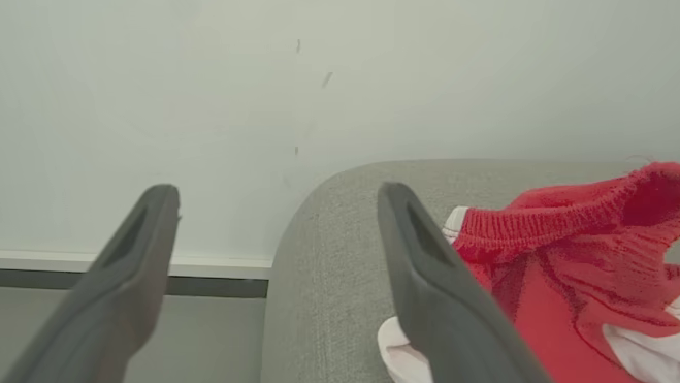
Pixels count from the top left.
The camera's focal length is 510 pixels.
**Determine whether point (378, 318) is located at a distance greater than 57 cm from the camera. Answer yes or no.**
no

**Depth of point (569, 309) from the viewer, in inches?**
9.2 in

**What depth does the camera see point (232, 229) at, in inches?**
24.8 in

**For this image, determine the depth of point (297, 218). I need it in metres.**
0.444 m

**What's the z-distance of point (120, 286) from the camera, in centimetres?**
8.1 cm

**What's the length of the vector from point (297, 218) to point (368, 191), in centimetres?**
7.8 cm

